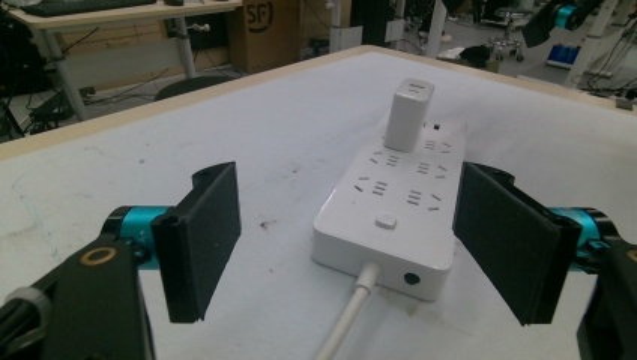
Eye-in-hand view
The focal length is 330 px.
I'm trying to tell which is farther from the camera, pixel (277,248) or pixel (53,152).
Pixel (53,152)
Does pixel (126,150) lie beyond 20 inches of the camera? Answer yes or no.
No
How far into the scene is pixel (517,222), counting from the camera?
Approximately 3.1 inches
whether pixel (251,323) is farther from the viewer than pixel (44,135)
Answer yes or no.
No
Range to pixel (17,95)?
Approximately 81.6 inches
